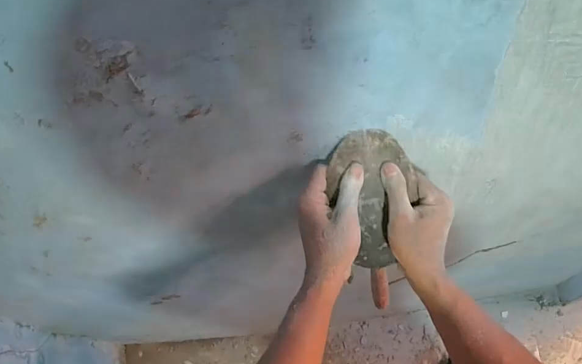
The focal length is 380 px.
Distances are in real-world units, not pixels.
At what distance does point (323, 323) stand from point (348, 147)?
19.6 cm

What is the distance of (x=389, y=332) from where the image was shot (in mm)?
1363

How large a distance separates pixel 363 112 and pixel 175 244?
428 mm

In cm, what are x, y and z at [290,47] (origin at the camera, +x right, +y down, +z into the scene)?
(-0.5, -11.4, 30.8)

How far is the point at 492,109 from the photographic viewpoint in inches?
14.65

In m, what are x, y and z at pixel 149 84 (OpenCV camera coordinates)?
(-0.136, -0.092, 0.330)

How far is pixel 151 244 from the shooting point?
64.7 cm

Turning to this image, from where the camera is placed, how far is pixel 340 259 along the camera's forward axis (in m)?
0.397

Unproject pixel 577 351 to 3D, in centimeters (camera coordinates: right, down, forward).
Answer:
(113.5, 67.2, 108.2)

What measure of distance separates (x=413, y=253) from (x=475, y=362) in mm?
143

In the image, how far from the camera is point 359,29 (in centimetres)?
29.4

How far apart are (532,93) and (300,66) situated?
0.253 metres

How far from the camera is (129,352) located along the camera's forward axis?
4.938 feet

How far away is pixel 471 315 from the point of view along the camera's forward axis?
0.356 meters

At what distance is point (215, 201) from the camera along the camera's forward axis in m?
0.527

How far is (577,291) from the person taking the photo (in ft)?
3.530
